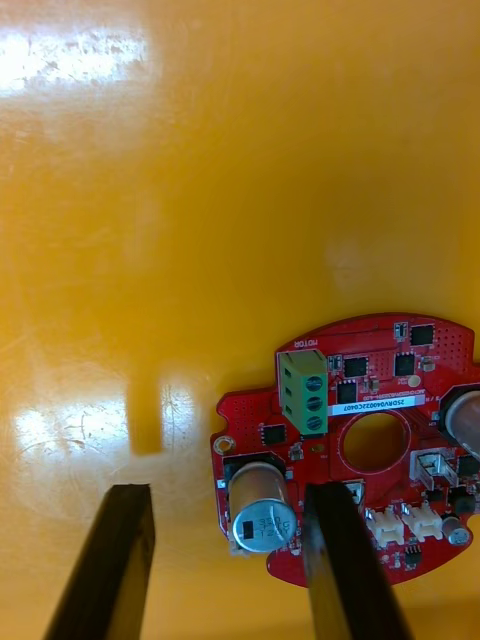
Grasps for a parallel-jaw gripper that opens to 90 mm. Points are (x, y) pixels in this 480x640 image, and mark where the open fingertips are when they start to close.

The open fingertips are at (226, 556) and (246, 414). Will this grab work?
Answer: Yes

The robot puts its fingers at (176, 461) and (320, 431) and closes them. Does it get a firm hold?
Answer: No

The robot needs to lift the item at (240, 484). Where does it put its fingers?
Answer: [[188, 505], [326, 475]]

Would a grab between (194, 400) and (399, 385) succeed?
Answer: Yes

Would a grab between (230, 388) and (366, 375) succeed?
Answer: Yes

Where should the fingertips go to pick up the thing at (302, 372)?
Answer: [[237, 385], [358, 382]]

